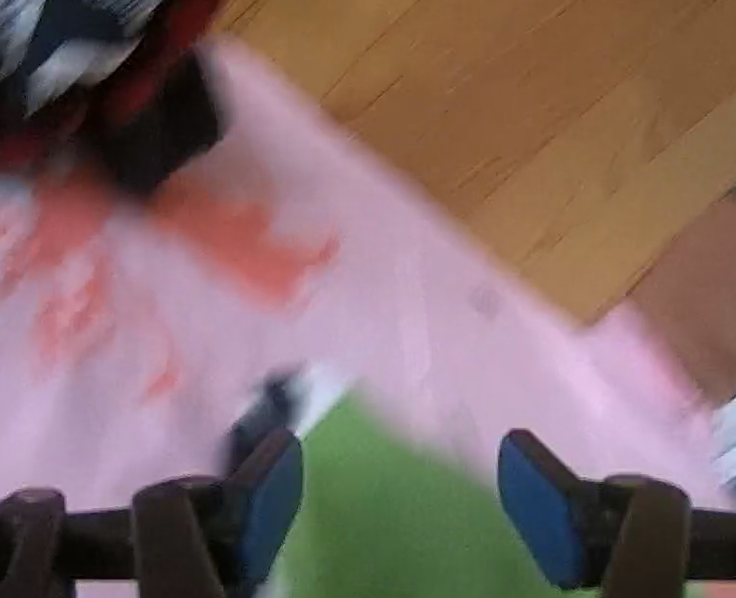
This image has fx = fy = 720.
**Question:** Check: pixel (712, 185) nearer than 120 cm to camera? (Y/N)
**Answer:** Y

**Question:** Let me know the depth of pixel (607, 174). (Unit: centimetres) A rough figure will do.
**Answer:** 63 cm

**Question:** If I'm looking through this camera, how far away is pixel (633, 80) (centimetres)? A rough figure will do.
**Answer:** 57 cm

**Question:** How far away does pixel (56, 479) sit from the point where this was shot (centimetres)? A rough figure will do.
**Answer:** 19 cm

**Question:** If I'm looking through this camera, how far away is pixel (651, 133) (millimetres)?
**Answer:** 602 mm

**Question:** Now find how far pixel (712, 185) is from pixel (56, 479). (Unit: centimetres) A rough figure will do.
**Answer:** 64 cm

